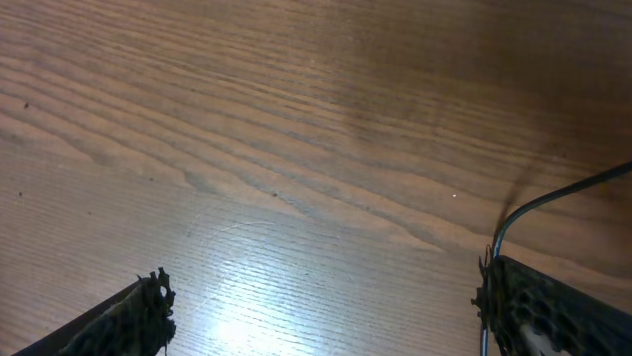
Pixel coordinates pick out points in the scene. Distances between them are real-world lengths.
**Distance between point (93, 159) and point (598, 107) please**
Around 39.1 cm.

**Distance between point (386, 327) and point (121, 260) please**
Around 22.1 cm.

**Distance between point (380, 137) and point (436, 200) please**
Around 6.4 cm.

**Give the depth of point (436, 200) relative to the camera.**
Looks like 24.6 cm.

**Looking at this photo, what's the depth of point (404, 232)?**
24.8 cm from the camera.

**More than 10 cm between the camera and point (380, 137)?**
yes

